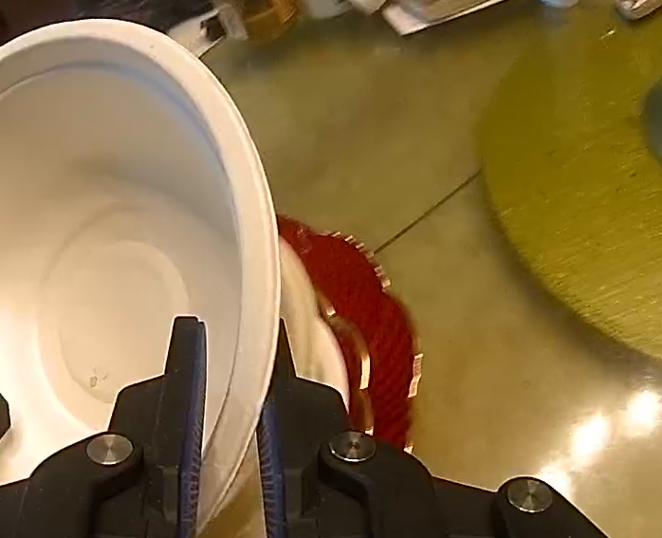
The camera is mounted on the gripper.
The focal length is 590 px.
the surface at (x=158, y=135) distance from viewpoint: 6.0in
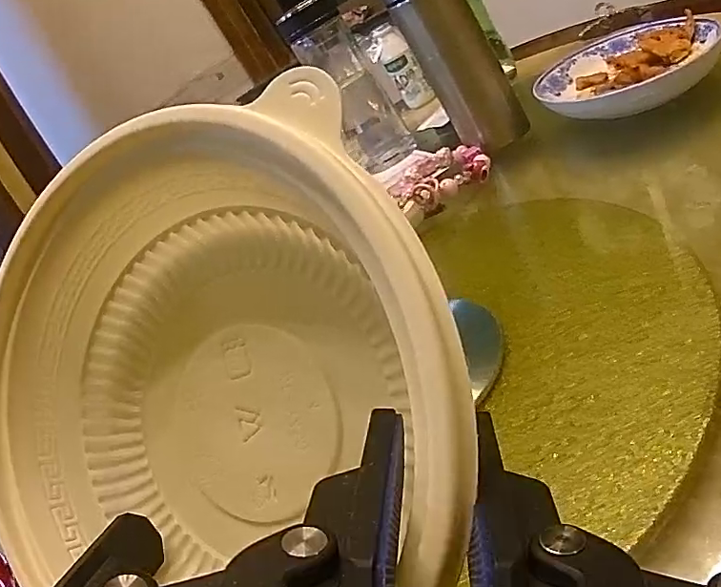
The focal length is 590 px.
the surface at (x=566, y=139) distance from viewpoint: 18.4in
